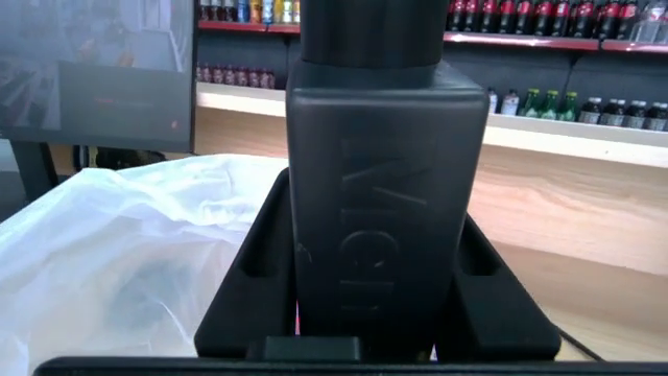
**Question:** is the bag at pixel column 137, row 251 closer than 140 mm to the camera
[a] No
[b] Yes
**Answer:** a

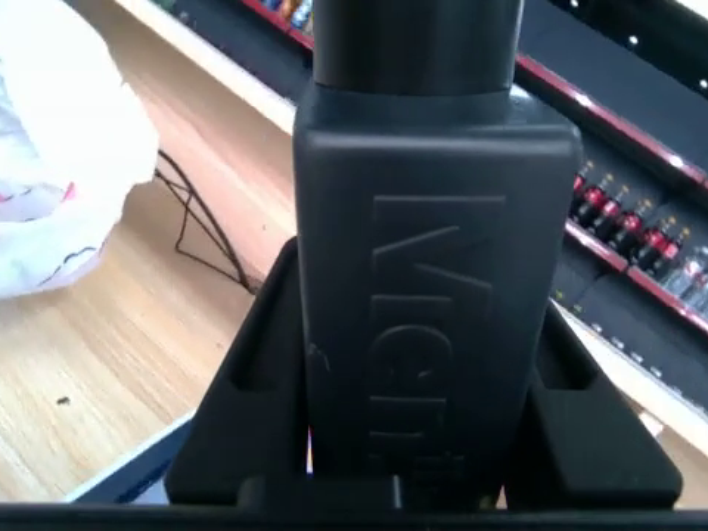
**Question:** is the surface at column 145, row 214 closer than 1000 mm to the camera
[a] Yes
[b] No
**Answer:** a

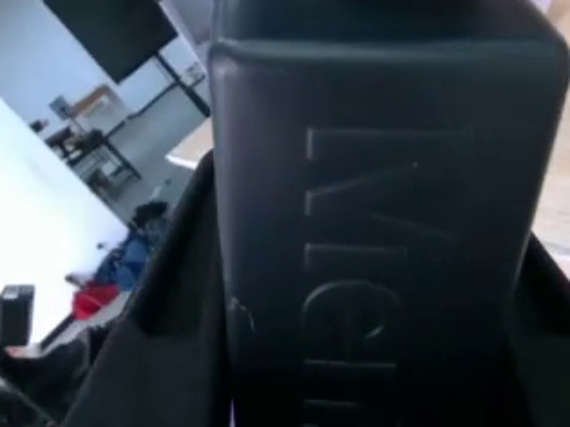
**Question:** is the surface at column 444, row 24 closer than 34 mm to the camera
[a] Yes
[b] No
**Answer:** b

